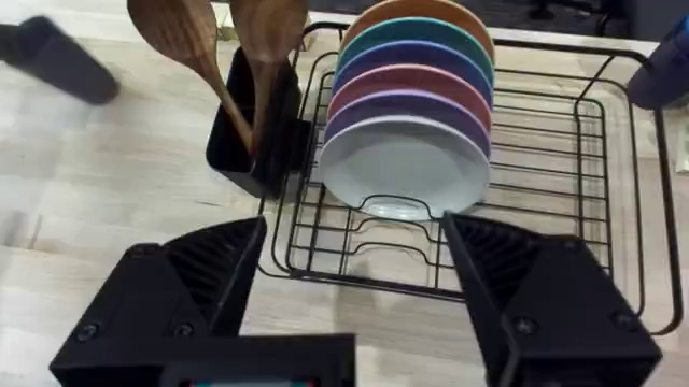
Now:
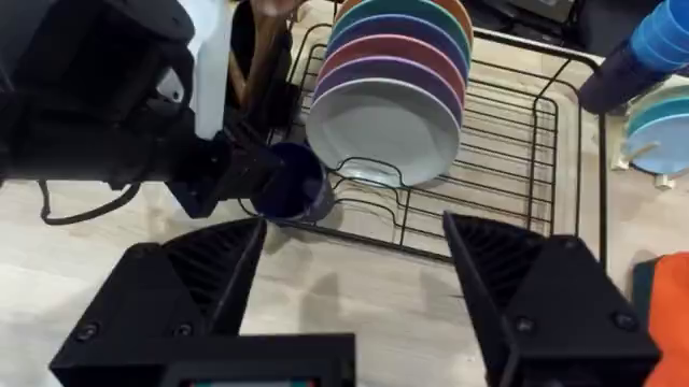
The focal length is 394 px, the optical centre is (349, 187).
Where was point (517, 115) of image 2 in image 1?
[556, 123]
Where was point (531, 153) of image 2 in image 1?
[577, 165]
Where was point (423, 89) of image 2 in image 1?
[440, 122]
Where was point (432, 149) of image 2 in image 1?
[460, 179]
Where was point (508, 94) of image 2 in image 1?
[545, 99]
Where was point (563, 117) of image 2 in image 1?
[611, 119]
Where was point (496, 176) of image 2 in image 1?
[539, 197]
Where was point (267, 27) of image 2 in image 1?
[265, 75]
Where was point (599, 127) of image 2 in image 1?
[655, 125]
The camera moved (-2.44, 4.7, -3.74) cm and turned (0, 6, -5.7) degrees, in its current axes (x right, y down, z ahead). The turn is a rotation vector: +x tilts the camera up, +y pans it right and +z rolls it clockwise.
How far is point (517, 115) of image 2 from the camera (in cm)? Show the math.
Same point in image 1: (556, 123)
Lens distortion: small
Without the rotation = (556, 123) rotated by (0, -6, 5.7) degrees = (511, 144)
Shift in y = 144 - 115 = 29 px
Pixels from centre = 144 - 187 = -43 px
Depth = (focal length × move down - pixels from centre × move ahead) / shift = (394 × 4.7 - (-43) × (-3.74)) / 29 = (1851.8 - 160.82) / 29 = 1690.98 / 29 = 58.3 cm
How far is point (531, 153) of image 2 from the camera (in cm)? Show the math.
Same point in image 1: (577, 165)
Lens distortion: small
Without the rotation = (577, 165) rotated by (0, -6, 5.7) degrees = (526, 186)
Shift in y = 186 - 153 = 33 px
Pixels from centre = 186 - 187 = -1 px
Depth = (focal length × move down - pixels from centre × move ahead) / shift = (394 × 4.7 - (-1) × (-3.74)) / 33 = (1851.8 - 3.74) / 33 = 1848.06 / 33 = 56.0 cm
